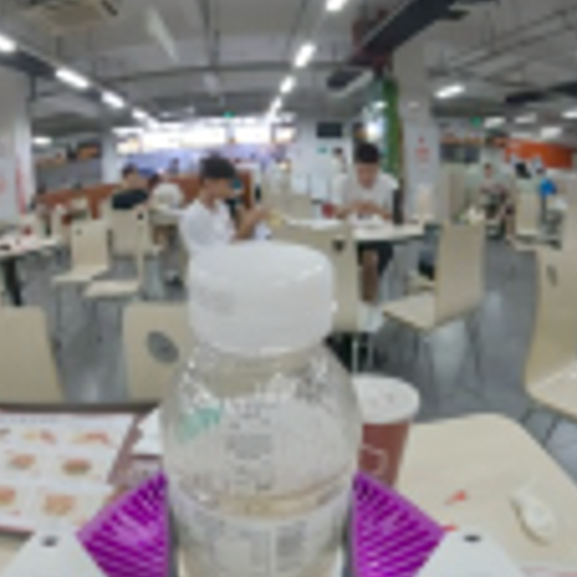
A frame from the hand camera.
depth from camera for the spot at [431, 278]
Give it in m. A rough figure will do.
2.6
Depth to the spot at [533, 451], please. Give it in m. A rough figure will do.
0.5
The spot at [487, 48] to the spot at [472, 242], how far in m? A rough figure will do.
5.7
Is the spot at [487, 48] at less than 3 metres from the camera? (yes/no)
No.
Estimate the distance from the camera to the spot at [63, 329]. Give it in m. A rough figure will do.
3.5
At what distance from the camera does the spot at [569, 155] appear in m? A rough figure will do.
6.7
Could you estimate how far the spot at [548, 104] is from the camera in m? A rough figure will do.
6.6
